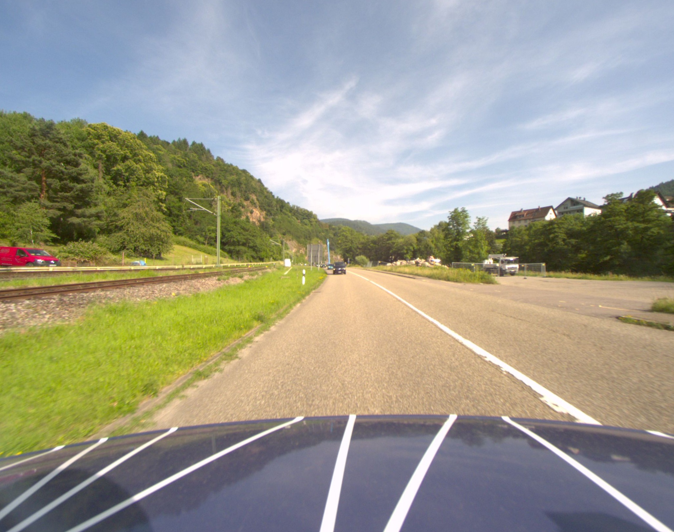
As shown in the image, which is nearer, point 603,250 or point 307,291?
point 307,291

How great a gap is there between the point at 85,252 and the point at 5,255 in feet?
20.1

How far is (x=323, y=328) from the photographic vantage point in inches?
310

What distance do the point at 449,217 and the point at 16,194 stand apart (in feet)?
240

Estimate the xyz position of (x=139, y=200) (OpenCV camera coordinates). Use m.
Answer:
(-37.37, -12.40, 58.96)

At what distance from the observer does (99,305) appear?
8.27 meters

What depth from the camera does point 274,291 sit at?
642 inches

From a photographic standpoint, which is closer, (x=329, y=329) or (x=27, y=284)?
(x=329, y=329)

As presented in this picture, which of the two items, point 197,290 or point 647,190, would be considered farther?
point 647,190

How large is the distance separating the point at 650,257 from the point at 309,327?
9417 cm

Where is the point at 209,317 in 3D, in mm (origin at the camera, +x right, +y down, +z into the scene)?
(-3407, 1400, 8276)

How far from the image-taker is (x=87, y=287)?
37.4 ft

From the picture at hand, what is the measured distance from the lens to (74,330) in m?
6.53

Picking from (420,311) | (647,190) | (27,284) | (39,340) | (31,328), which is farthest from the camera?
(647,190)

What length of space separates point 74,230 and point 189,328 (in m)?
54.6

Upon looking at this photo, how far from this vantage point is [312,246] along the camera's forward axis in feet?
166

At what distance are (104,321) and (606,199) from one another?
96.0m

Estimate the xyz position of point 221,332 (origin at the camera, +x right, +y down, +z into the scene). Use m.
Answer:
(-2.61, 1.52, 6.95)

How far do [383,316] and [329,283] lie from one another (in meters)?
16.6

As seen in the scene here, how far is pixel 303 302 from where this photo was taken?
13.3 metres

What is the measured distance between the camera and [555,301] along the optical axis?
12.1 metres

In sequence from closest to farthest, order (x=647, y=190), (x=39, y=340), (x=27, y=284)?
(x=39, y=340) < (x=27, y=284) < (x=647, y=190)

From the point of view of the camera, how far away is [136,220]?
53.5 meters
